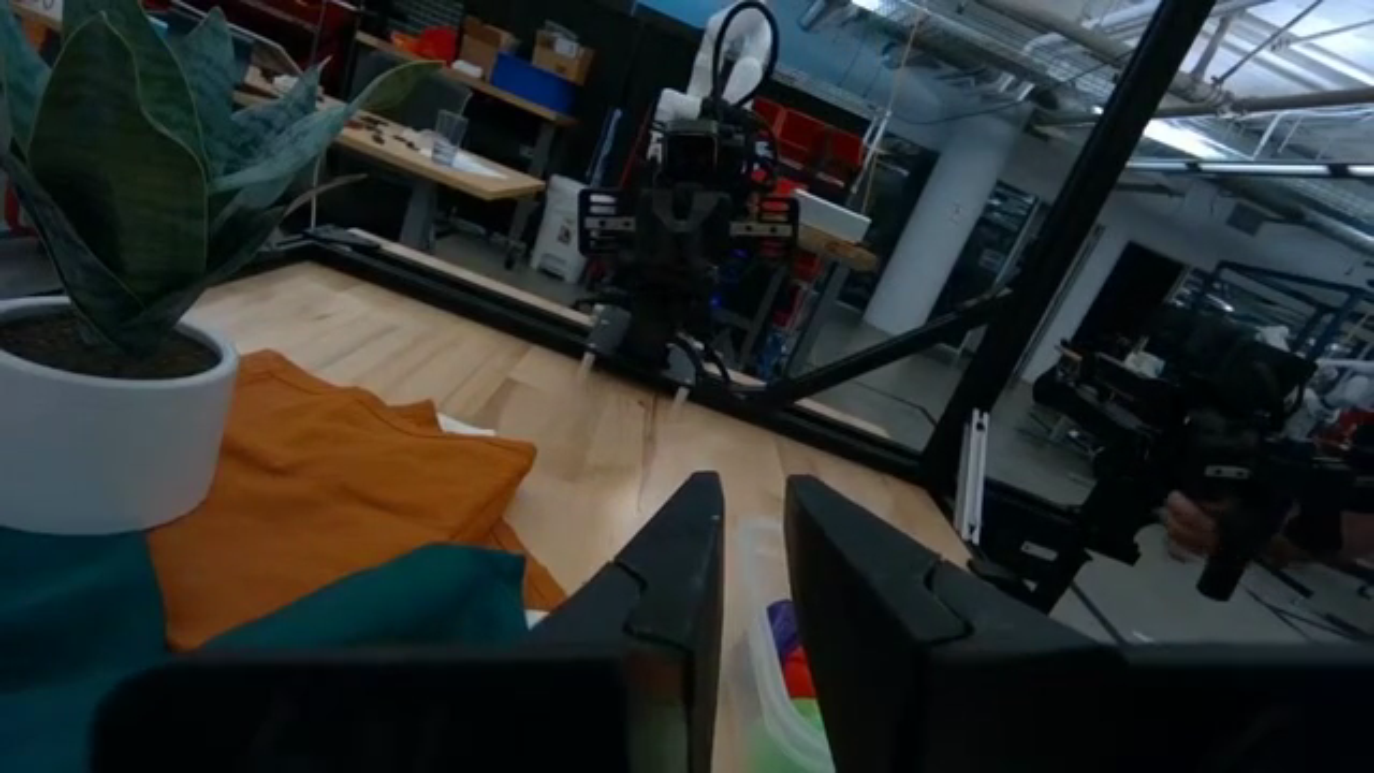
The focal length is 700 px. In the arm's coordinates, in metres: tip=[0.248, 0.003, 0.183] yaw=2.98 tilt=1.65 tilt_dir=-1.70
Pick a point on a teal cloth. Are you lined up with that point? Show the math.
Teal cloth: at (441, 598)
Going straight down, the gripper lands: below the picture
Error right in the picture ≈ -0.067 m
Error up in the picture ≈ 0.181 m
Picture right, in the arm's axes = (cos(yaw), sin(yaw)) = (cos(2.98), sin(2.98)) = (-0.987, 0.161)
Picture up, in the arm's axes = (-sin(yaw), cos(yaw)) = (-0.161, -0.987)
Move = error right × picture right + error up × picture up = -0.067 × (-0.987, 0.161) + 0.181 × (-0.161, -0.987) = (0.037, -0.189) m
Target = tip + move = (0.248, 0.003) + (0.037, -0.189) = (0.285, -0.186) m
Length of the move = √(0.037² + (-0.189)²) = 0.193 m
Lined up (within 0.02 m)? 0.193 ≥ 0.02, so no
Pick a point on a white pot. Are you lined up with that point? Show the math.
White pot: at (108, 439)
Going straight down, the gripper lands: below the picture
Error right in the picture ≈ -0.220 m
Error up in the picture ≈ 0.175 m
Picture right, in the arm's axes = (cos(yaw), sin(yaw)) = (cos(2.98), sin(2.98)) = (-0.987, 0.161)
Picture up, in the arm's axes = (-sin(yaw), cos(yaw)) = (-0.161, -0.987)
Move = error right × picture right + error up × picture up = -0.220 × (-0.987, 0.161) + 0.175 × (-0.161, -0.987) = (0.189, -0.208) m
Target = tip + move = (0.248, 0.003) + (0.189, -0.208) = (0.437, -0.205) m
Length of the move = √(0.189² + (-0.208)²) = 0.281 m
Lined up (within 0.02 m)? 0.281 ≥ 0.02, so no
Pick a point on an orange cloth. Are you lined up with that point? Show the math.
Orange cloth: at (346, 486)
Going straight down, the gripper lands: below the picture
Error right in the picture ≈ -0.145 m
Error up in the picture ≈ 0.251 m
Picture right, in the arm's axes = (cos(yaw), sin(yaw)) = (cos(2.98), sin(2.98)) = (-0.987, 0.161)
Picture up, in the arm's axes = (-sin(yaw), cos(yaw)) = (-0.161, -0.987)
Move = error right × picture right + error up × picture up = -0.145 × (-0.987, 0.161) + 0.251 × (-0.161, -0.987) = (0.103, -0.271) m
Target = tip + move = (0.248, 0.003) + (0.103, -0.271) = (0.351, -0.268) m
Length of the move = √(0.103² + (-0.271)²) = 0.290 m
Lined up (within 0.02 m)? 0.290 ≥ 0.02, so no
